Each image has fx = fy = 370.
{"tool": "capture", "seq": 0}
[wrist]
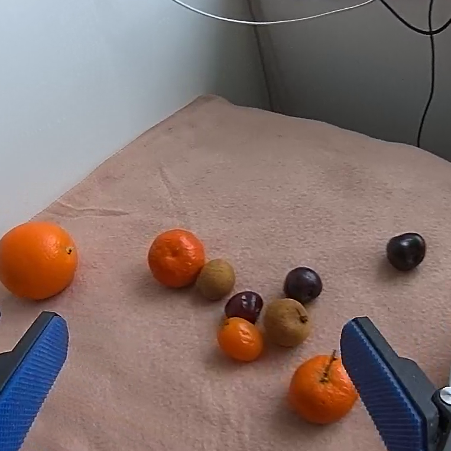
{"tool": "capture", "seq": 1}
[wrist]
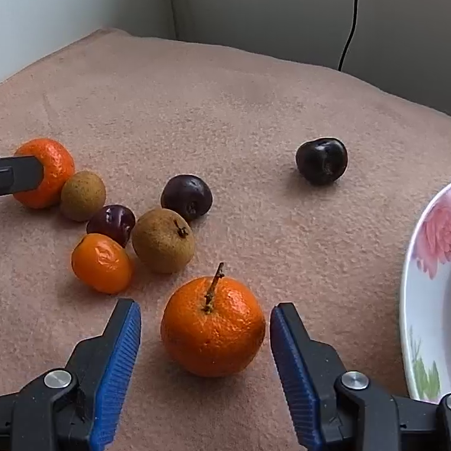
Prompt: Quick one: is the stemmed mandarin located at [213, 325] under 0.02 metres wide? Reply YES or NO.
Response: NO

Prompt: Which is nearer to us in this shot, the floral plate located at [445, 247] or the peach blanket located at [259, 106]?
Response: Closer: the floral plate

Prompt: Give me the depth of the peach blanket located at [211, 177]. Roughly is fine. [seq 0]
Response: It's about 0.35 metres away.

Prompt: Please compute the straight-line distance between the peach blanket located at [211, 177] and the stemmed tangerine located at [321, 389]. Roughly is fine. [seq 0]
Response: Straight line: 0.23 metres.

